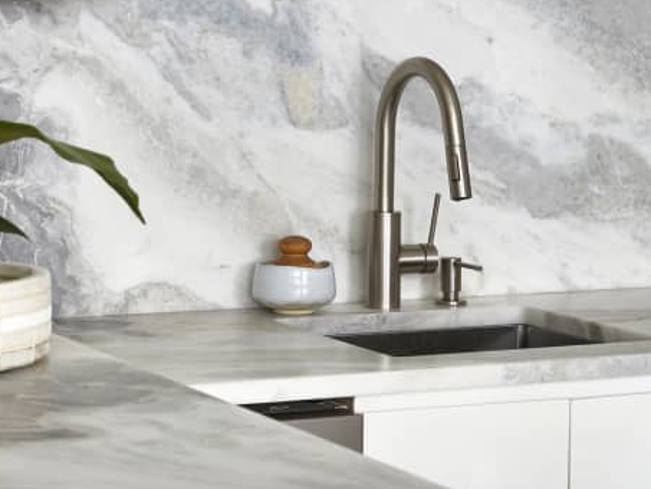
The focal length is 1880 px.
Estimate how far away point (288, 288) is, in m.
2.830
